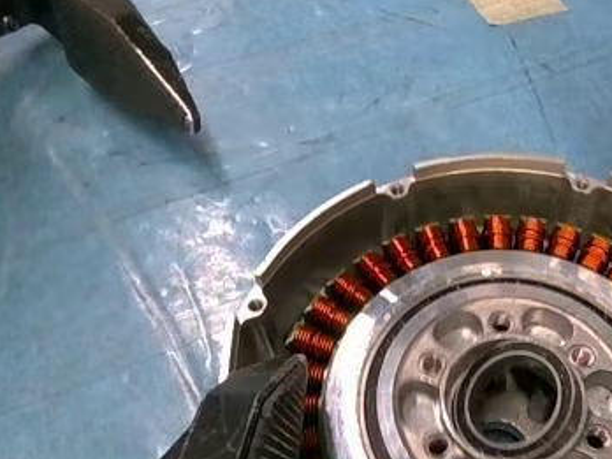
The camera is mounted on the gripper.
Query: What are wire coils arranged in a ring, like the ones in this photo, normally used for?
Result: They normally create a magnetic field in a motor when current flows through them, or produce electricity in a generator.
Query: Checking: how far is the blue plastic-covered table at (41, 326) from my camera right now (centimeters)?
Result: Depth: 17.0 cm.
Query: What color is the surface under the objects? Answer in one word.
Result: Blue
Query: How far is the small pale scrap at (512, 2) from me, looking through this camera (centimeters)?
Result: Around 21.0 cm.
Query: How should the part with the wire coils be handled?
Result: Hold it by its metal outer housing and avoid scraping or pressing on the coils.
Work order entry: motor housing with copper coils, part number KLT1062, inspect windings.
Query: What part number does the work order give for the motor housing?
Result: The work order gives the part number as KLT1062.
Query: Tell me: the round silver motor housing at (357, 236) or the spot at (80, 363), which is nearer the camera?
Result: Pretty sure it's the round silver motor housing at (357, 236).
